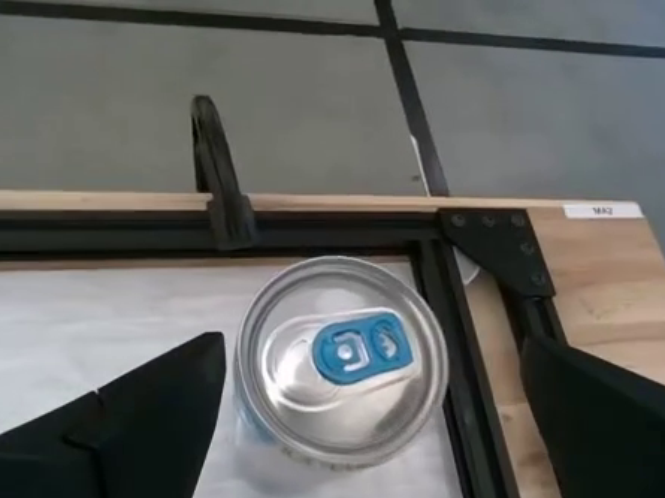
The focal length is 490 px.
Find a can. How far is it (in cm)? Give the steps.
Pixel: (341, 364)
Opposite edges: (335, 256), (345, 472)
Apparent size = sqrt((345 - 335)**2 + (472 - 256)**2) = 216 px
Physical size ~ 5.7 cm
Depth = focal length * physical size / apparent size = 490 * 5.7 / 216 = 12.9 cm
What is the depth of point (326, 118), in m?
1.58
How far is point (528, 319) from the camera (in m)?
0.29
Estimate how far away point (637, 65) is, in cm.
209.0
